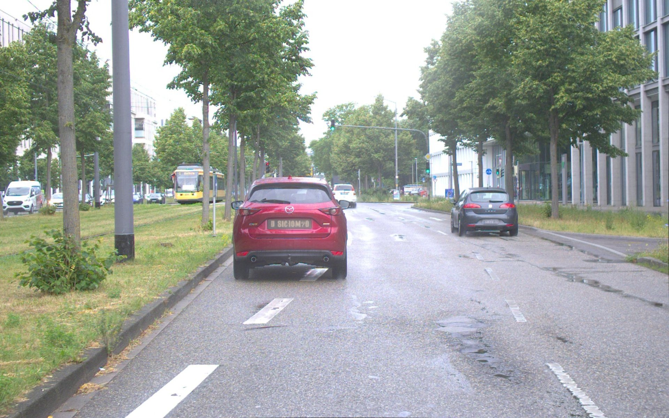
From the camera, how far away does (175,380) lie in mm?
9361

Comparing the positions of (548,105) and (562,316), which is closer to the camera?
(562,316)

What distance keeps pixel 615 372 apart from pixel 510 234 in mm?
24784

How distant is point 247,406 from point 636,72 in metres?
37.6

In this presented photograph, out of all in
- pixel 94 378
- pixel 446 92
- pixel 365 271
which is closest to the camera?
pixel 94 378

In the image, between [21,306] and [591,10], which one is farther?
[591,10]

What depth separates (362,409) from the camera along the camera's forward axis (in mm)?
8034

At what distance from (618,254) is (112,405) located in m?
19.6

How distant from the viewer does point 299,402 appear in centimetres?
838

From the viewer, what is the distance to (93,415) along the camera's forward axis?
7977 millimetres

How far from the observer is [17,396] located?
7396mm

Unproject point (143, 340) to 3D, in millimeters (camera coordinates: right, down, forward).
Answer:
(-1813, 1295, 11465)

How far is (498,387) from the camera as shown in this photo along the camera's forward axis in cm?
895

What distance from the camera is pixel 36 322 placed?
1151 cm

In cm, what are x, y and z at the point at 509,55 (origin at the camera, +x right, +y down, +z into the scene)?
(694, -580, 4673)

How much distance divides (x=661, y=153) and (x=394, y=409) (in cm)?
6620

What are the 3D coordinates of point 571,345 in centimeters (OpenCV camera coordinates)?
(228, 133, 1139)

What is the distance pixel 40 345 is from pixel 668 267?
567 inches

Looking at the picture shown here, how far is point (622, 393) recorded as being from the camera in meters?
8.77

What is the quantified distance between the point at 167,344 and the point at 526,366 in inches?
139

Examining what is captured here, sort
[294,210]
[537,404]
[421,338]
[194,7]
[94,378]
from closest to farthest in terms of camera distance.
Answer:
1. [537,404]
2. [94,378]
3. [421,338]
4. [294,210]
5. [194,7]

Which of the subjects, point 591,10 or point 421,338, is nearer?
point 421,338

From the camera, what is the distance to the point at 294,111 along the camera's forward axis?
63.6 meters
